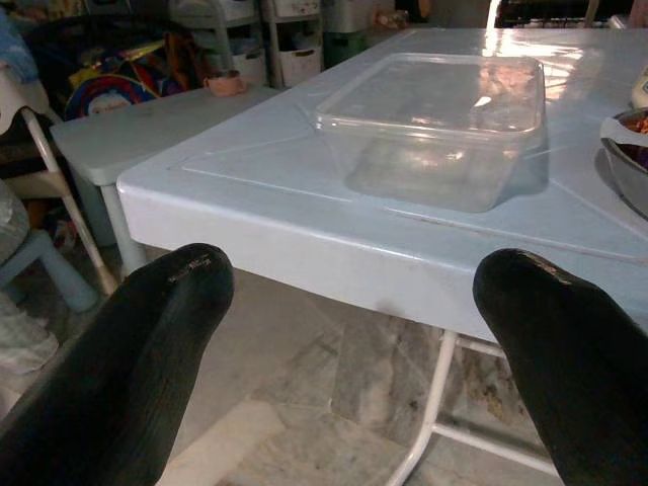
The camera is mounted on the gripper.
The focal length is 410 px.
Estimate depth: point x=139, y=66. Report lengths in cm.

140.2 centimetres from the camera.

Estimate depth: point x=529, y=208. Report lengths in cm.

22.9 centimetres from the camera.

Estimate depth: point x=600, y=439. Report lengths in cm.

6.2 centimetres from the camera.

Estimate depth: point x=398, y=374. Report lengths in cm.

98.2 centimetres from the camera.

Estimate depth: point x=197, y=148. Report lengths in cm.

32.4 centimetres from the camera.

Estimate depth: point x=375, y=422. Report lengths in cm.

89.3 centimetres from the camera.

